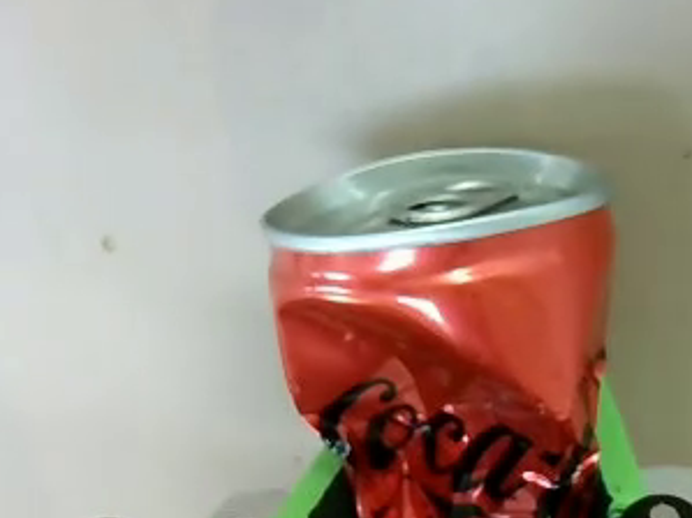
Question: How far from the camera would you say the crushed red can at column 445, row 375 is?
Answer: 11.5 cm

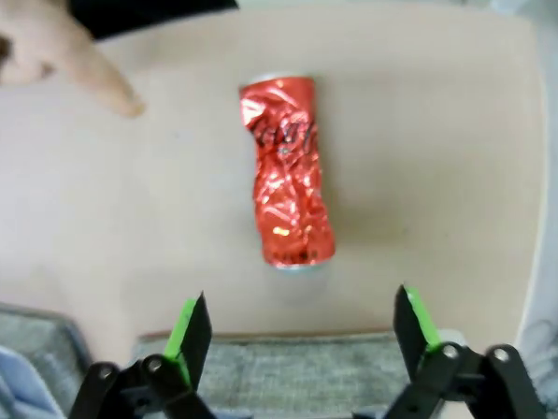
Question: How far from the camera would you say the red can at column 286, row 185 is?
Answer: 21.5 cm

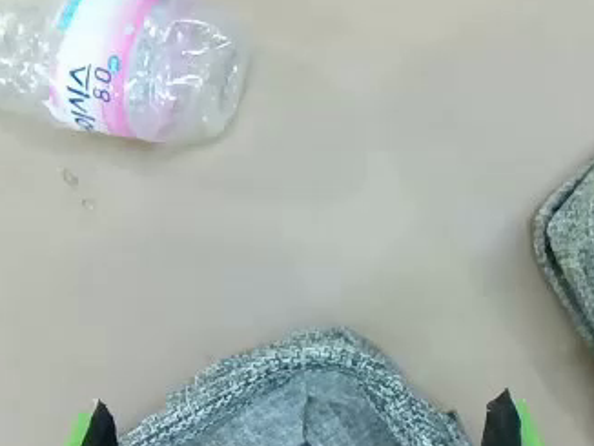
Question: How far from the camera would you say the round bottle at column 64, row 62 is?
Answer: 21.4 cm

